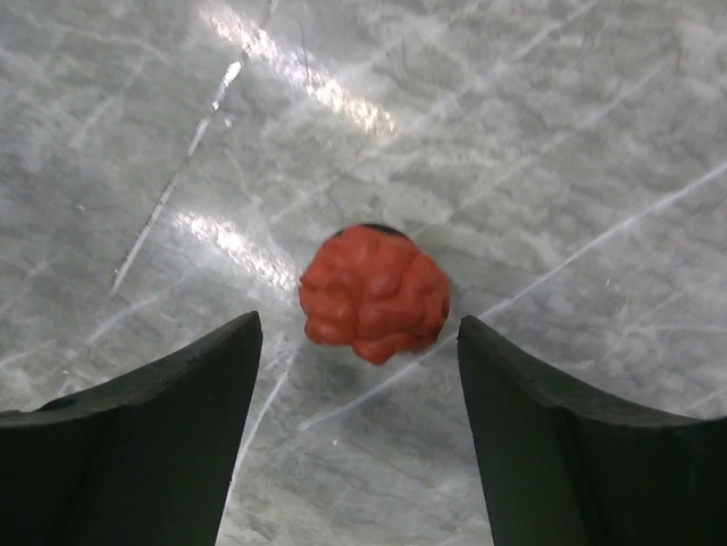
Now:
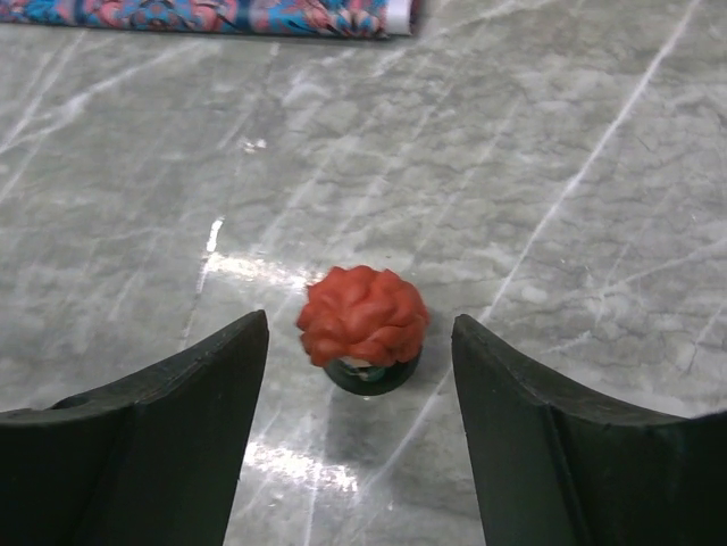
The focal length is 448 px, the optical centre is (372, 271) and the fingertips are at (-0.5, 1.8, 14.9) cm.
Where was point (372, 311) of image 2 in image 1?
[396, 313]
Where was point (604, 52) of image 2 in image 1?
out of view
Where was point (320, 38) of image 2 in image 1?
out of view
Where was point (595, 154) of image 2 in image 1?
[711, 175]
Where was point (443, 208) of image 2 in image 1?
[510, 169]
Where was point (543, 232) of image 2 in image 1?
[604, 243]
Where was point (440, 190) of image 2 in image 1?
[516, 144]
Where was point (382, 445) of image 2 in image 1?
[346, 388]
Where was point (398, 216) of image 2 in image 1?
[454, 156]
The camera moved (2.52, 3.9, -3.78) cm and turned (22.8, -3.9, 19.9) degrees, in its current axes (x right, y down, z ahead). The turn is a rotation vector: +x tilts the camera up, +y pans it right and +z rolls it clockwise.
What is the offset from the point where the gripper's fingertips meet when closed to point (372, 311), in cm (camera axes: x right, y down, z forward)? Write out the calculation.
Match in image 1: (396, 313)
Lens distortion: small
Corrected for the turn = (396, 313) rotated by (-22.8, 3.9, -19.9) degrees = (480, 489)
Shift in y = 489 - 311 = 178 px
Pixels from centre = 489 - 271 = 218 px
Depth = (focal length * move down - pixels from centre * move ahead) / shift = (448 * 3.9 - 218 * (-3.78)) / 178 = (1747.2 - (-824.04)) / 178 = 2571.24 / 178 = 14.4 cm
Right of the camera = (x - centre x) * depth / focal length = (372 - 372) * 14.4 / 448 = 0.0 cm
Down from the camera = (y - centre y) * depth / focal length = (311 - 271) * 14.4 / 448 = 1.3 cm
From the fingertips = (right, down, depth) - fingertips = (0.0, 1.3, 14.4) - (-0.5, 1.8, 14.9) = (0.5, -0.5, -0.5) cm
Between the fingers? yes
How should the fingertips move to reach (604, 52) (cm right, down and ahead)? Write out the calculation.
Match in image 1: out of view, so can't triangulate
Depth: about 20.8 cm
Right of the camera: about 10.9 cm
Down from the camera: about -10.3 cm
From the fingertips = (right, down, depth) - fingertips = (10.9, -10.3, 20.8) - (-0.5, 1.8, 14.9) = (11.4, -12.1, 5.9) cm
Between the fingers? no
